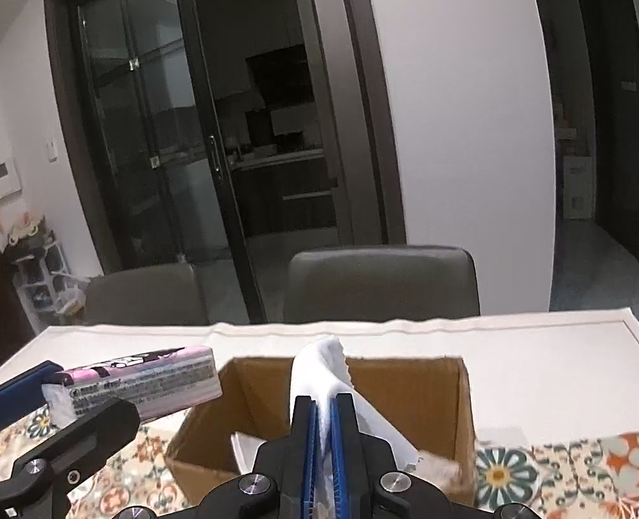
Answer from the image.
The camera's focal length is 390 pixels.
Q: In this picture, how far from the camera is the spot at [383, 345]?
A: Close to 0.61 m.
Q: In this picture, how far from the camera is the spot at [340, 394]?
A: Close to 0.12 m.
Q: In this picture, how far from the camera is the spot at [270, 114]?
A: Close to 3.62 m.
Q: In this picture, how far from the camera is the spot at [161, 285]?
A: Close to 0.84 m.
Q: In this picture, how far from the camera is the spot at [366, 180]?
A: Close to 1.52 m.
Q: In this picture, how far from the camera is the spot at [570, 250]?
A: Close to 2.46 m.
